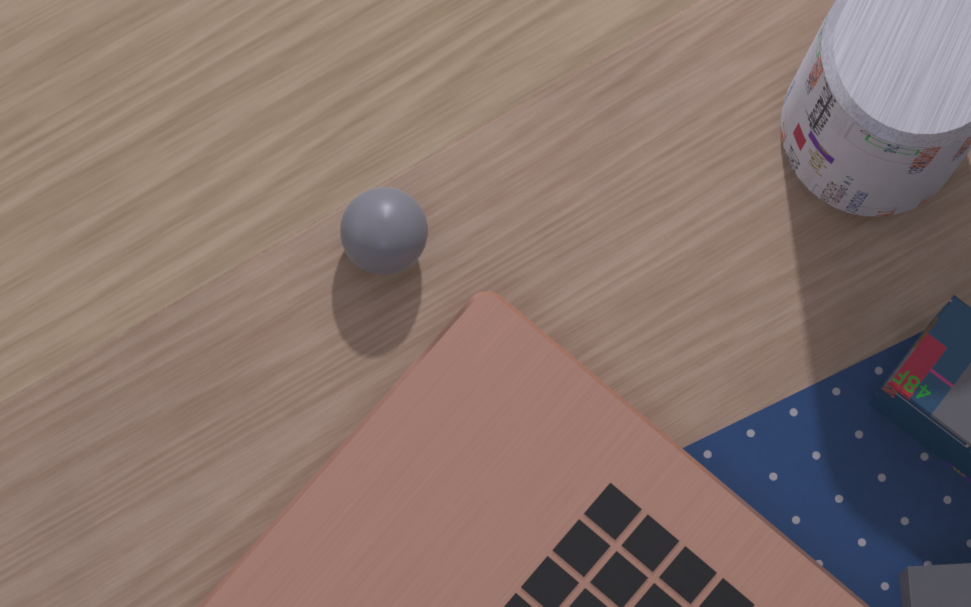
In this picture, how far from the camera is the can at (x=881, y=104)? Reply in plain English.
1.24 metres.
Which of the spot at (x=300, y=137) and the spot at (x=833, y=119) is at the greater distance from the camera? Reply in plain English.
The spot at (x=300, y=137), it's more distant.
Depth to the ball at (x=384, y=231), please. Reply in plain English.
Close to 1.30 metres.
